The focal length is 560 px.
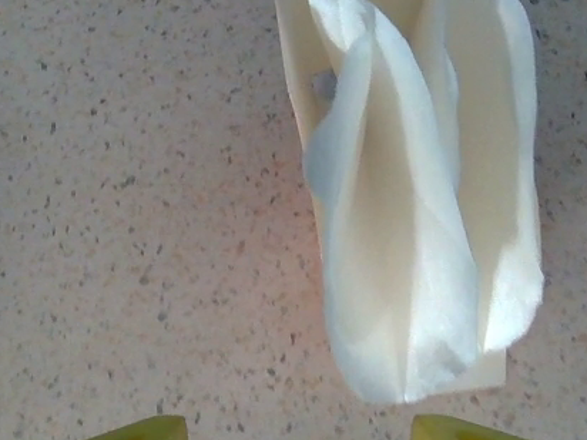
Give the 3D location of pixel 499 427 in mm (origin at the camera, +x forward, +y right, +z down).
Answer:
(203, 76, 77)

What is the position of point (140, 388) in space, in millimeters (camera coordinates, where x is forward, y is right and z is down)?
(225, -62, 69)

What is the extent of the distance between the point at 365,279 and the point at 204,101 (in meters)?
0.137

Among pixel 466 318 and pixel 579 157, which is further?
pixel 579 157

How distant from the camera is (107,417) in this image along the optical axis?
22.4 cm

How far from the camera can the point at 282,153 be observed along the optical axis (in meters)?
0.237

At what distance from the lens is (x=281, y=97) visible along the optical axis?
0.796 feet

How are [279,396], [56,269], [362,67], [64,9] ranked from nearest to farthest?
1. [362,67]
2. [279,396]
3. [56,269]
4. [64,9]

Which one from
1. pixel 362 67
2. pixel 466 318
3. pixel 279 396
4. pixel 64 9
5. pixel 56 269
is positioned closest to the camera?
pixel 362 67

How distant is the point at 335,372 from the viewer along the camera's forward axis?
21.5 cm

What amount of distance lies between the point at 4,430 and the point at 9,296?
0.056m

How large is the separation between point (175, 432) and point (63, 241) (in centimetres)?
18.1

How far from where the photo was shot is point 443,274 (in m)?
0.137

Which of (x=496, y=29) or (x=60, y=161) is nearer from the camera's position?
(x=496, y=29)

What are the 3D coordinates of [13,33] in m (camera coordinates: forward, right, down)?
(0.268, -0.135, -0.090)

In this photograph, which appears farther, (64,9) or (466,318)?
(64,9)

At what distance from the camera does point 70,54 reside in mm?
262

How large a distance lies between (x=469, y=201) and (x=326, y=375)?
10.6cm

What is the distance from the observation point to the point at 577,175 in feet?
0.717

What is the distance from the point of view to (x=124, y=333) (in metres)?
0.230

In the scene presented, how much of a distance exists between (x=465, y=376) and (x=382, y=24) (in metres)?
0.140

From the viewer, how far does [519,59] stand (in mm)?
125

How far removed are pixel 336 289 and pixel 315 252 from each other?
80mm
